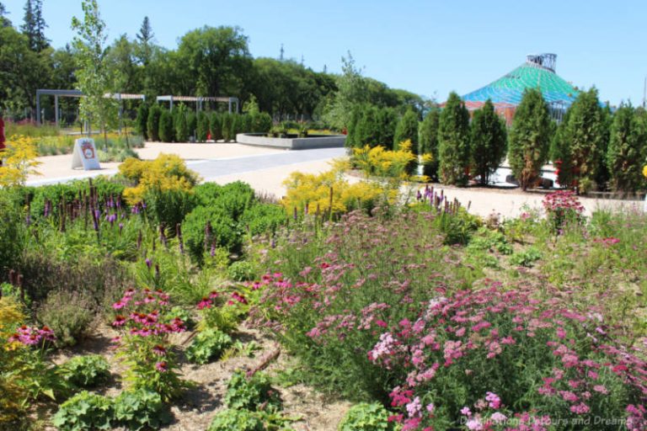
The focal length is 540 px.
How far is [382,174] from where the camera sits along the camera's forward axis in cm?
855

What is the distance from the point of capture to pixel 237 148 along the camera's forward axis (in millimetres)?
24922

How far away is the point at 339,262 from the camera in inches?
154

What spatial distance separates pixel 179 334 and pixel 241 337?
0.51 m

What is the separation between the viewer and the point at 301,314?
378 cm

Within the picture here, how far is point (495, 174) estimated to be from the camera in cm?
1458

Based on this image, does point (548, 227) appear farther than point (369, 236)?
Yes

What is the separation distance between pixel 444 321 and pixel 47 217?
5205 millimetres

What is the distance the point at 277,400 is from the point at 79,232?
356cm

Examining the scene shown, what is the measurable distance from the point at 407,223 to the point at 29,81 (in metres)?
55.5

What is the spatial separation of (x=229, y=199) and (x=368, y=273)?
12.5 ft

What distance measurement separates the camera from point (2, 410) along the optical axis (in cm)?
293

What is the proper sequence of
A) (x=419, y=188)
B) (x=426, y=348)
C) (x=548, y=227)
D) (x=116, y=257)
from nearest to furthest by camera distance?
(x=426, y=348) → (x=116, y=257) → (x=548, y=227) → (x=419, y=188)

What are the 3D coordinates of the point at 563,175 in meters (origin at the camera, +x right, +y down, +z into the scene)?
(5.50, -0.92, 12.44)

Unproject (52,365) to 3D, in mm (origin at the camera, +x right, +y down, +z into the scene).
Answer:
(-1899, 1054, 3801)

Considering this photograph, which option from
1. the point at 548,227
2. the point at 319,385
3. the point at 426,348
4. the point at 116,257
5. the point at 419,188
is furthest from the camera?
the point at 419,188

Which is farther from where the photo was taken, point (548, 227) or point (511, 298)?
point (548, 227)

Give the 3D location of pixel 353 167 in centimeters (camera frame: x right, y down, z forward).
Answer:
(89, -143, 1605)

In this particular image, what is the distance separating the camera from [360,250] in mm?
3957

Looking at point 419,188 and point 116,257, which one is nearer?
point 116,257

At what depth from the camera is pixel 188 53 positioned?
196 ft

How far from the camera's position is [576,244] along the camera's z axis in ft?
20.7

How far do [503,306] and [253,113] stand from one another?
30349 millimetres
